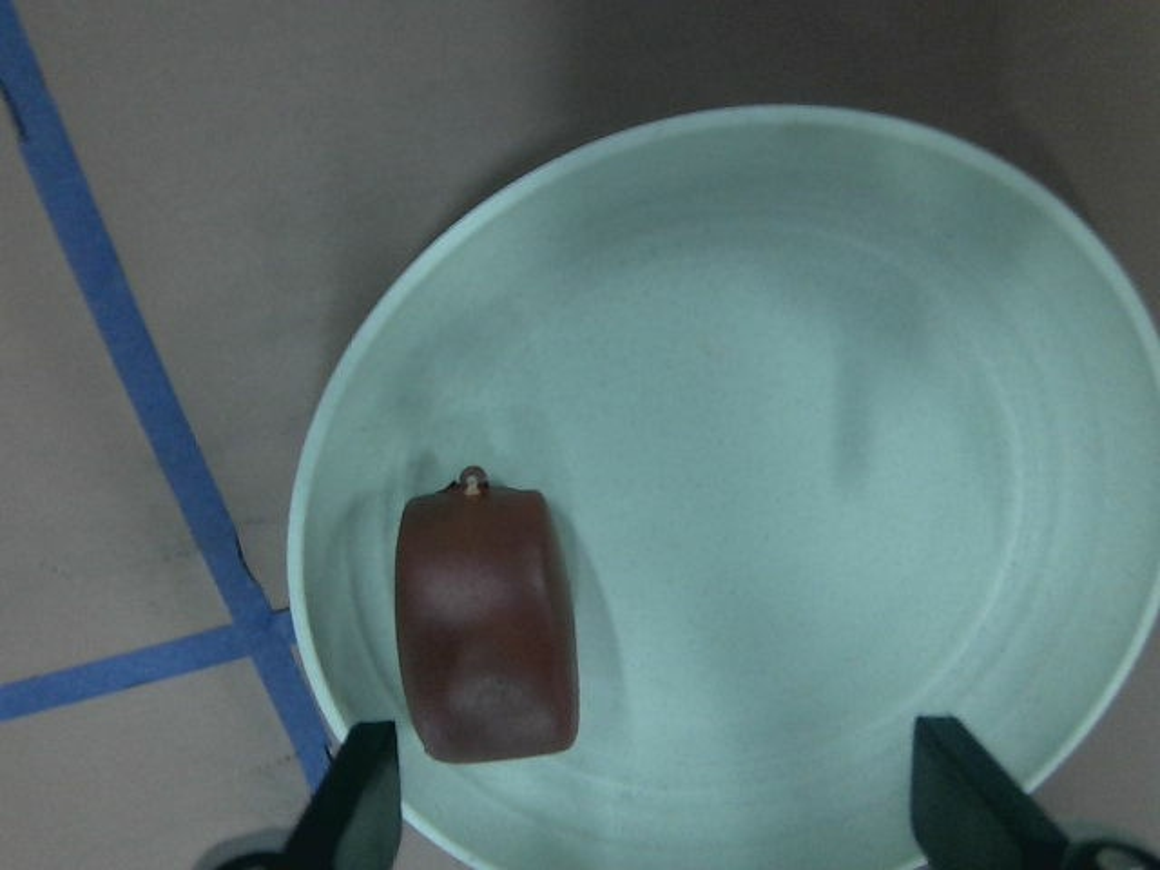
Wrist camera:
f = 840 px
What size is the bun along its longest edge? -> roughly 2.2 inches
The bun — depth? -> roughly 6.7 inches
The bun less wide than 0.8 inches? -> no
